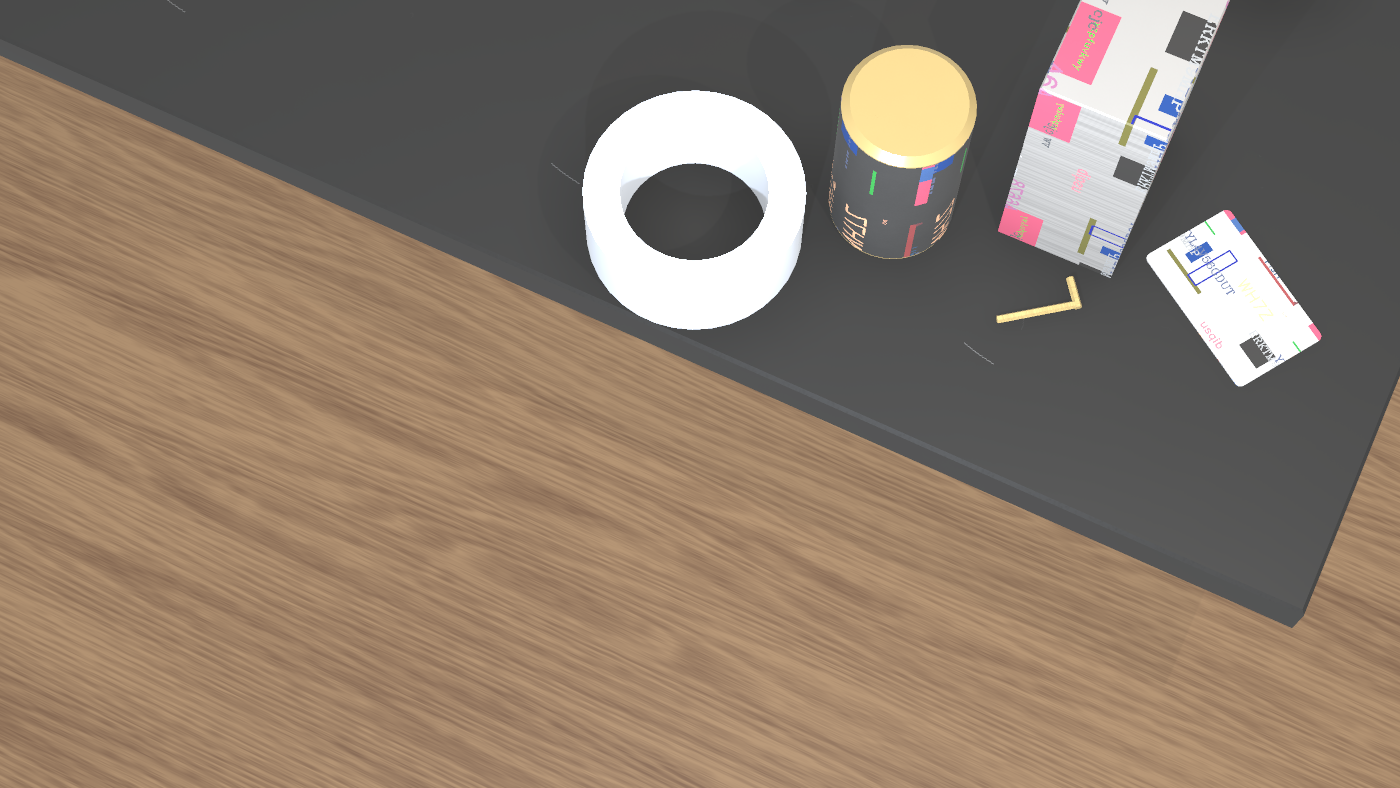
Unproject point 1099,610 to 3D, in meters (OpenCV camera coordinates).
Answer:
(0.320, 0.173, 1.984)

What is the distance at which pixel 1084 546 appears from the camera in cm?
200.2

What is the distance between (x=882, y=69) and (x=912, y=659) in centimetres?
85.3

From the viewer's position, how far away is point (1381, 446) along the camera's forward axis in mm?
2031

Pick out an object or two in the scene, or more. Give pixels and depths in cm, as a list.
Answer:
- box [1106,124]: 115.4 cm
- can [900,150]: 119.1 cm

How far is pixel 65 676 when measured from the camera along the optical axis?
196.4cm

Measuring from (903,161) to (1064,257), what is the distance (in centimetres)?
15.0

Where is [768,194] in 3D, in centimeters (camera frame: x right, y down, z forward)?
(3.5, -10.2, 126.8)

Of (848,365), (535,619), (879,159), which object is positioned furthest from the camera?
(535,619)

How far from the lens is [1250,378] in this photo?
128.1 centimetres

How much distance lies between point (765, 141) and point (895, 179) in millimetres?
95

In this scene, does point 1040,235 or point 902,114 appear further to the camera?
point 1040,235

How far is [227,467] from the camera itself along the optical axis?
2.02 metres

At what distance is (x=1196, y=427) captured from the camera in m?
1.27

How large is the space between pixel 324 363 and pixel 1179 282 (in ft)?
3.09

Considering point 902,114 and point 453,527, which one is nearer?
point 902,114

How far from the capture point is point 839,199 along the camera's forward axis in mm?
1272

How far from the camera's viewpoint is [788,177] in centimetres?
126.7
